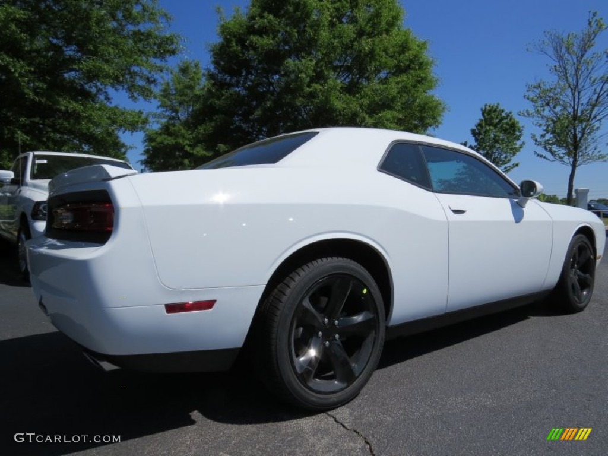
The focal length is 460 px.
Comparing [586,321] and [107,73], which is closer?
[586,321]

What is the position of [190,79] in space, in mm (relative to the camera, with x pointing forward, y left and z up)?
(23453, 5857, 7661)

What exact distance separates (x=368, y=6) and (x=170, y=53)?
597cm

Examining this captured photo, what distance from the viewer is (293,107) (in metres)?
12.5

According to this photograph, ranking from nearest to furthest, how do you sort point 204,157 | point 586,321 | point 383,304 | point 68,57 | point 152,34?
point 383,304, point 586,321, point 68,57, point 152,34, point 204,157

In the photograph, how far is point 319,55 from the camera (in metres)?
12.1

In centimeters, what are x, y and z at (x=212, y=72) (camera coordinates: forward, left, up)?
(1433, 289, 489)

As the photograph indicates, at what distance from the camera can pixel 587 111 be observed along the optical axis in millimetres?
17266

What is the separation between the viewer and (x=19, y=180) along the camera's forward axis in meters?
6.20

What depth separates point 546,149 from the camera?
1830cm

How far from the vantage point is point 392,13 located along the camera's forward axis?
524 inches

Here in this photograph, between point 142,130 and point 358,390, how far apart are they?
38.8 ft

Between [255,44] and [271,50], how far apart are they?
48 centimetres

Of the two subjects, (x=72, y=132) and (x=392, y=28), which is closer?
(x=72, y=132)

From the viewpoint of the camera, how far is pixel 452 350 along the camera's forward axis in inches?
128

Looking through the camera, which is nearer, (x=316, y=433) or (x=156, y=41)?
(x=316, y=433)

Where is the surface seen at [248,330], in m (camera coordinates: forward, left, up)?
(2.12, 0.26, -0.48)

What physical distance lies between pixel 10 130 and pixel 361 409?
11.0 metres

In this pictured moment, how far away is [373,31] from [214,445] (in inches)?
516

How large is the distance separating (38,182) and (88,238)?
14.7 feet

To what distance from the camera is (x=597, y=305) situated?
4621mm

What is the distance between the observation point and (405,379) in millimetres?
2736

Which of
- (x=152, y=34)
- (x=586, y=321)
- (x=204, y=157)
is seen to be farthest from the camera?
(x=204, y=157)
